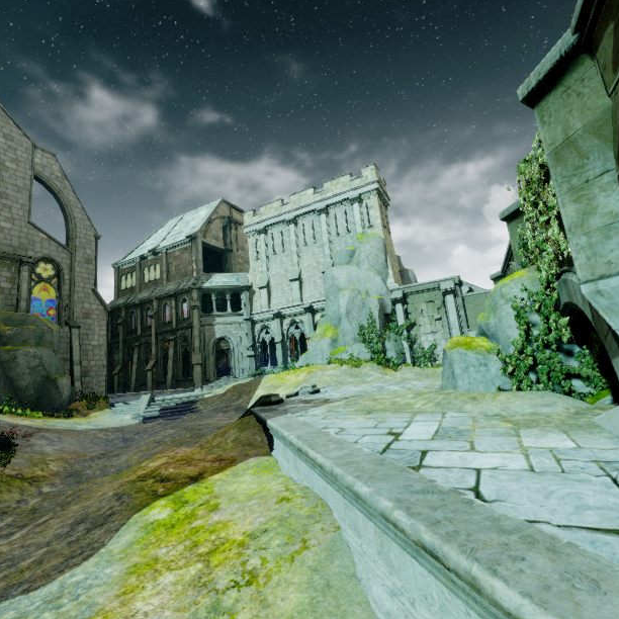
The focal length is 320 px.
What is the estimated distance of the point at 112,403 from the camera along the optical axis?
2204cm

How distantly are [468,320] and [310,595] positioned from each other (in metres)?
22.3

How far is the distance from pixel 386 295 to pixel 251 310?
13309 mm

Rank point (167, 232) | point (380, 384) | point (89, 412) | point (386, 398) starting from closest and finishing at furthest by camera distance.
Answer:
point (386, 398), point (380, 384), point (89, 412), point (167, 232)

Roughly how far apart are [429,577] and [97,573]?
4.41 metres

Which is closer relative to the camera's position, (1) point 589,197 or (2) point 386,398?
(1) point 589,197

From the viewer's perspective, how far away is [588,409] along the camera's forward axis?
229 inches

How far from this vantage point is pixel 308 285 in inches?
1121

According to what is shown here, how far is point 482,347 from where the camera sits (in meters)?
8.09

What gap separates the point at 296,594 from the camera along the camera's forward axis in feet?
10.4

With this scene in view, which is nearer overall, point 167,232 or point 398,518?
point 398,518

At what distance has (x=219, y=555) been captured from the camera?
4.05 metres

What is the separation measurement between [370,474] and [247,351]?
88.9 ft

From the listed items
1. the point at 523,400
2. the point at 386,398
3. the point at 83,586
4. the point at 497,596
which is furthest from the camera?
the point at 386,398

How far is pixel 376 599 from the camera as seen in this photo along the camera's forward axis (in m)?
2.97

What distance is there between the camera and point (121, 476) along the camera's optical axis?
8.76 metres

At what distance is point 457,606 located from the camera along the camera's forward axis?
2.22 m

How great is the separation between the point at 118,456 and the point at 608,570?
1431 centimetres

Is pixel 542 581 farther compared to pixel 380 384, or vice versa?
pixel 380 384

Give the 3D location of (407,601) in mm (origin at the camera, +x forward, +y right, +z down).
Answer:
(2729, 806, 2407)

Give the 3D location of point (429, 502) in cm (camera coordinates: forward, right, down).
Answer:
(275, 100, 161)

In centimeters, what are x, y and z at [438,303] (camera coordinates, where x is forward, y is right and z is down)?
(2308, 915, -44)

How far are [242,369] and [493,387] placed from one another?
24.7 meters
